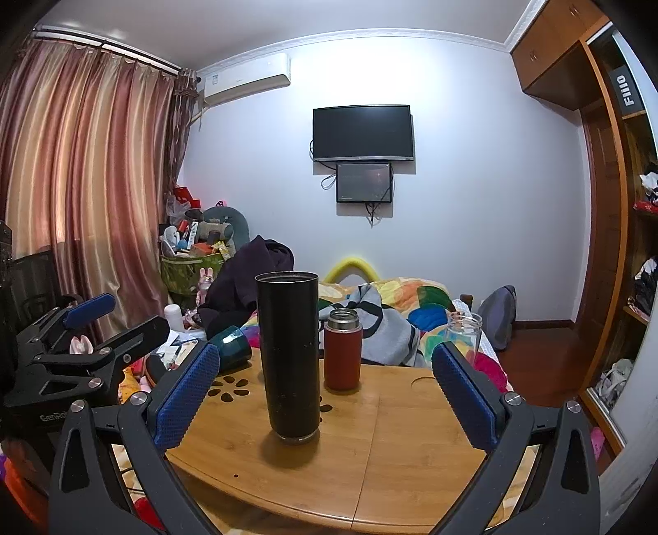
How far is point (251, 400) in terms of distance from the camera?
0.35 meters

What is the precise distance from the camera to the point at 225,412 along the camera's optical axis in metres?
0.32

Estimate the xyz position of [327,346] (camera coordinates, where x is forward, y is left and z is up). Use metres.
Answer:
(0.386, -0.007, -0.113)

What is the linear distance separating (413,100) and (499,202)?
1.02 m

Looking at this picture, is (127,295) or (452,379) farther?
(127,295)

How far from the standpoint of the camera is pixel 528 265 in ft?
5.12

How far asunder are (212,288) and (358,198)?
1167 mm

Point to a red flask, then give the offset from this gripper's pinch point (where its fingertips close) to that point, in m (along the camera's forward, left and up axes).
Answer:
(342, 352), offset (0.246, -0.029, -0.083)

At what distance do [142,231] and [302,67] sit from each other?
6.240 ft

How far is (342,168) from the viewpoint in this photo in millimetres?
1739

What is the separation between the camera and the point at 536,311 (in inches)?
63.23

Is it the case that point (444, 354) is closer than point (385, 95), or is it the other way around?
point (444, 354)

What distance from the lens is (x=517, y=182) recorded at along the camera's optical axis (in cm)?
145.2

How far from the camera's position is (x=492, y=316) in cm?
150.5

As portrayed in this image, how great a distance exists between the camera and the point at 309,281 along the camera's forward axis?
23.3 centimetres

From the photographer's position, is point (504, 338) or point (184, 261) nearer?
point (504, 338)

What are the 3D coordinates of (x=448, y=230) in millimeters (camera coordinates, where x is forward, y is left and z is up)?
(1699, -926, 321)

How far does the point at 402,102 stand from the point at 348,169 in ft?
2.35
